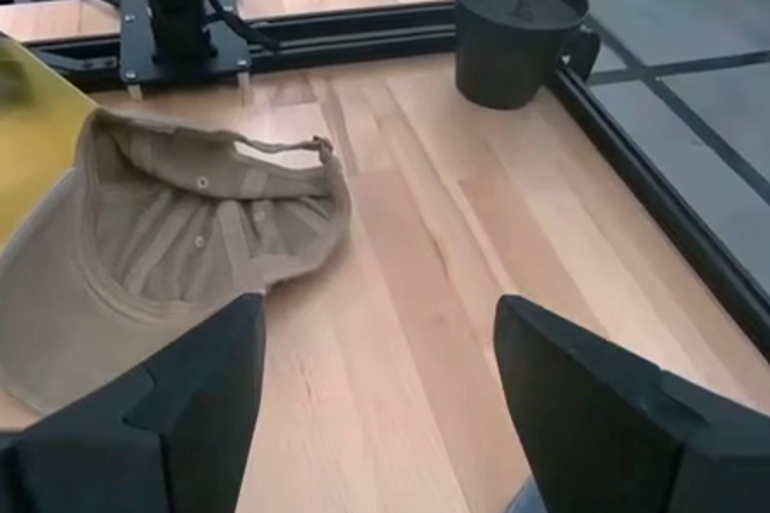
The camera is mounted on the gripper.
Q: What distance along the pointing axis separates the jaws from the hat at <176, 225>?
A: around 32.0 centimetres
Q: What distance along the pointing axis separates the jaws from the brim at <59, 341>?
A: around 22.0 centimetres
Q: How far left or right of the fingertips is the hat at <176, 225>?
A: 13.0 centimetres to the left
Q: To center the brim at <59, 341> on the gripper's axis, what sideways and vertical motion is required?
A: 18.5 centimetres to the left; 13.8 centimetres down
